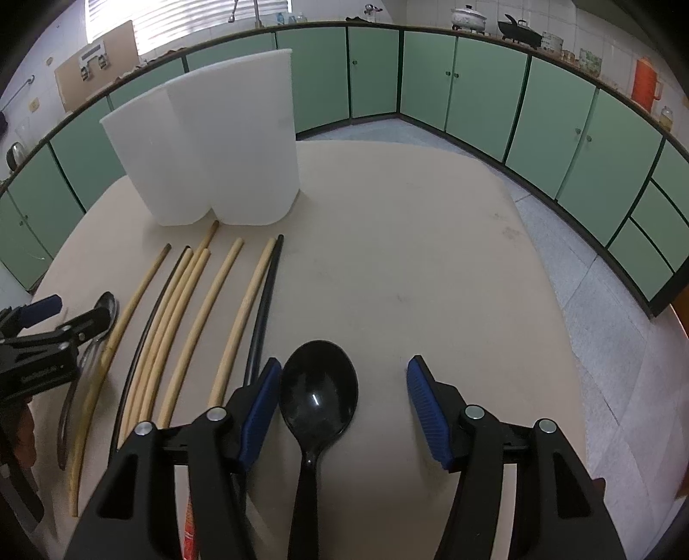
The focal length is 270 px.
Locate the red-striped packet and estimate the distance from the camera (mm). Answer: There isn't a red-striped packet in this view.
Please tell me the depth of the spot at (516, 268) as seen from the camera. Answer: I'd estimate 155 mm.
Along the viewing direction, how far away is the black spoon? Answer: Approximately 104 mm.
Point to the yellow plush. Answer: No yellow plush in view, so I can't say.
